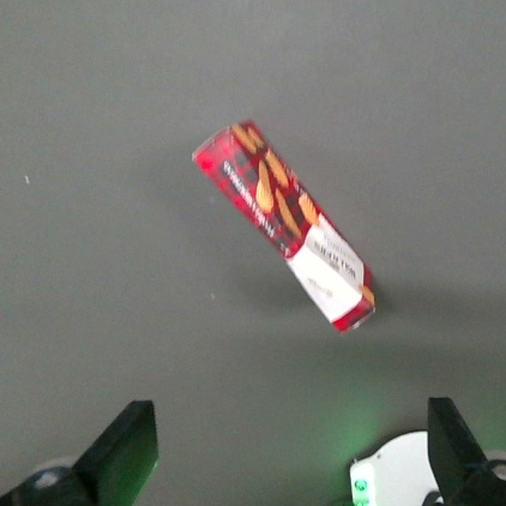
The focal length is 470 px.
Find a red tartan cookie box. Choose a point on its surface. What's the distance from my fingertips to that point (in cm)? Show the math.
Where the fingertips would meet: pixel (287, 403), depth ~ 16.3 cm
Red tartan cookie box: pixel (238, 158), depth ~ 39.2 cm
Ahead = object depth - fingertip depth = 39.2 - 16.3 = 22.9 cm
Right of the fingertips ~ -5.9 cm
Down from the fingertips ~ -13.3 cm
Distance = sqrt(ahead**2 + right**2 + down**2) = sqrt(22.9**2 + (-5.9)**2 + (-13.3)**2) = 27.1 cm
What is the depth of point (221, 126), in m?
0.48
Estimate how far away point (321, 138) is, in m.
0.48
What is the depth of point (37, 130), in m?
0.49
